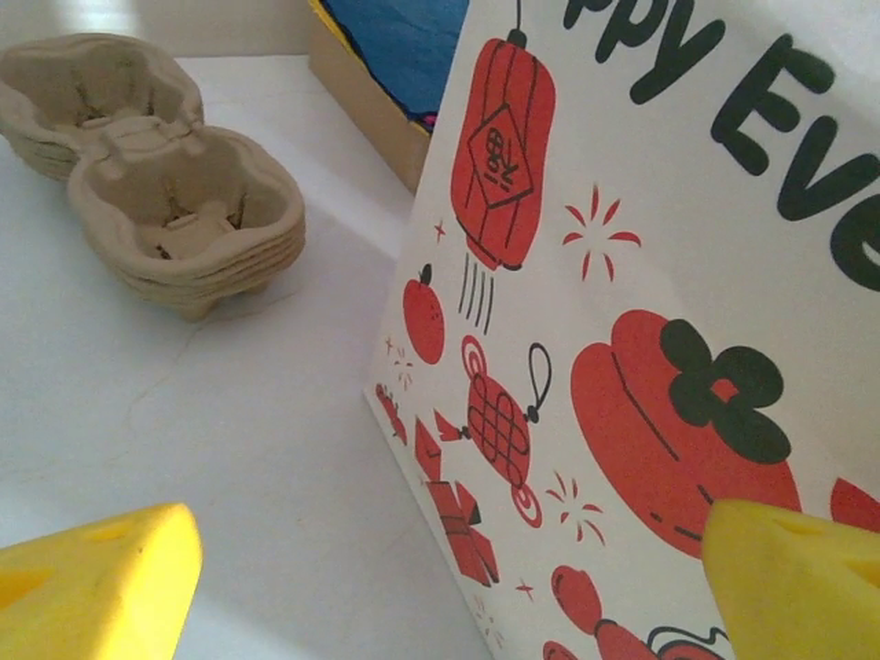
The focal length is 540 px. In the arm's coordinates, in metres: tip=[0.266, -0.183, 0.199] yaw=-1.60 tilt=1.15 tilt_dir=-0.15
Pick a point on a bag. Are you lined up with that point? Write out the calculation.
Bag: pixel (627, 343)
Going straight down, the gripper lands: below the picture
Offset right in the picture ≈ 0.043 m
Offset up in the picture ≈ 0.045 m
Picture right, in the arm's axes = (cos(yaw), sin(yaw)) = (cos(-1.60), sin(-1.60)) = (-0.029, -1.000)
Picture up, in the arm's axes = (-sin(yaw), cos(yaw)) = (1.000, -0.029)
Move = offset right × picture right + offset up × picture up = 0.043 × (-0.029, -1.000) + 0.045 × (1.000, -0.029) = (0.044, -0.044) m
Target = tip + move = (0.266, -0.183) + (0.044, -0.044) = (0.310, -0.227) m
Length of the move = √(0.044² + (-0.044)²) = 0.062 m
Lined up (within 0.02 m)? 0.062 ≥ 0.02, so no
